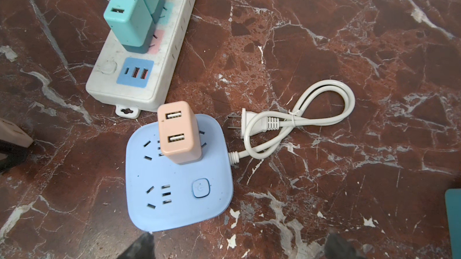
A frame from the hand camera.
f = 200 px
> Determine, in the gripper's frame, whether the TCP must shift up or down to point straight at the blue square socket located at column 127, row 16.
Up
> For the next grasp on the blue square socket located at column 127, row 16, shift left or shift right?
Left
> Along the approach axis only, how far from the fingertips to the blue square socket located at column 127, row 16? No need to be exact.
15cm
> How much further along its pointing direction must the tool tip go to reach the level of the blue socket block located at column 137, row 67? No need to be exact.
17cm
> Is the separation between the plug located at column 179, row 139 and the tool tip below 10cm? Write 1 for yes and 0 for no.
1
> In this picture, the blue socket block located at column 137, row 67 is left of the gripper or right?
Left
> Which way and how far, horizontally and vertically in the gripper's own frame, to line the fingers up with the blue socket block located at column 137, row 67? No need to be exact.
Left by 11cm; up by 5cm
